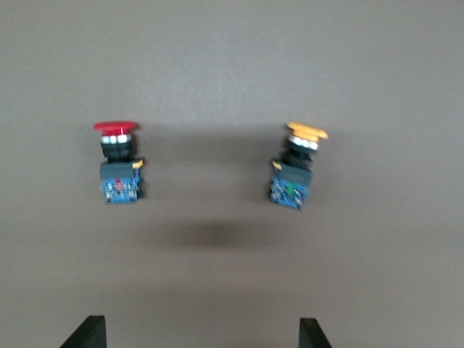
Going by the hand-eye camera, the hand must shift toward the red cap up.
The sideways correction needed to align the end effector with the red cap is 9 cm left.
